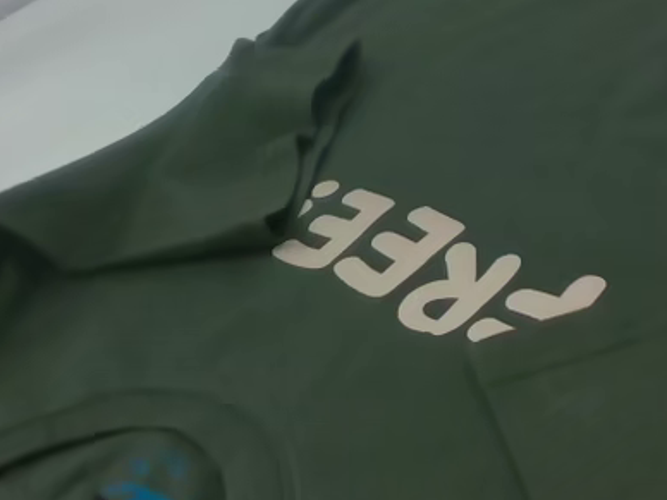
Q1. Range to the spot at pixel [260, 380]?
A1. 0.399 m.

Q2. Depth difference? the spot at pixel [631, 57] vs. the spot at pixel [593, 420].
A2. 0.165 m.

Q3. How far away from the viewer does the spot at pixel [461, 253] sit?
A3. 0.420 m.

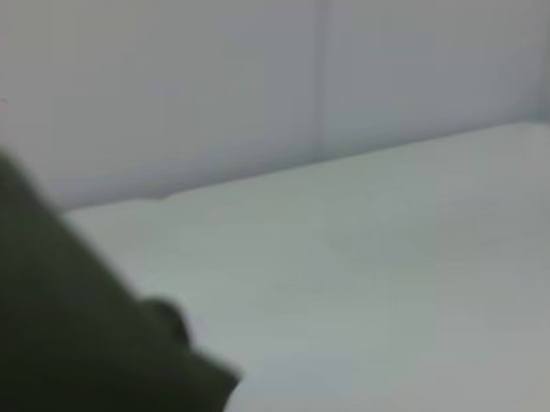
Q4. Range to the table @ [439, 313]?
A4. 0.560 m.

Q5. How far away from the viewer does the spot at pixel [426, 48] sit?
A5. 1.033 m.

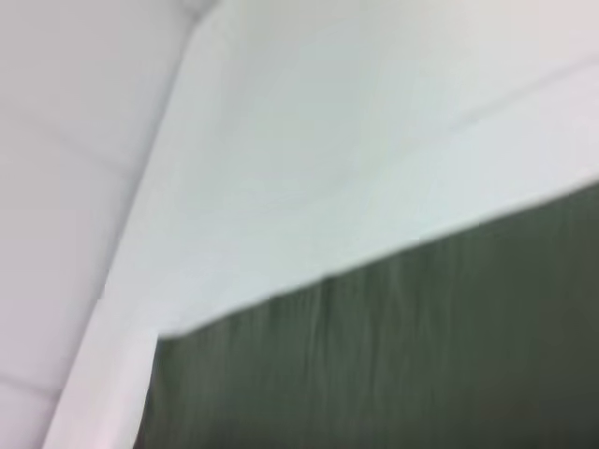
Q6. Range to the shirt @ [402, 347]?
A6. 0.368 m.

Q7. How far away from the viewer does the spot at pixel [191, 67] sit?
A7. 1.081 m.

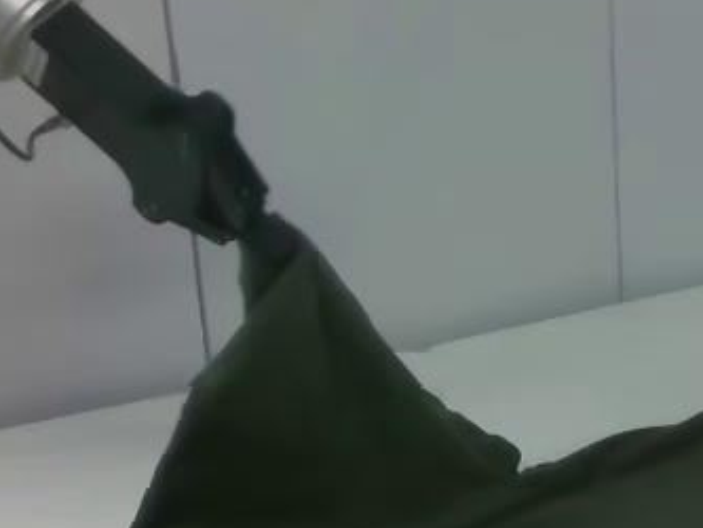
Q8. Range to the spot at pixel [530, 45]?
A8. 1.022 m.

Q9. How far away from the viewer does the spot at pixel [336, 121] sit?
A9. 0.955 m.

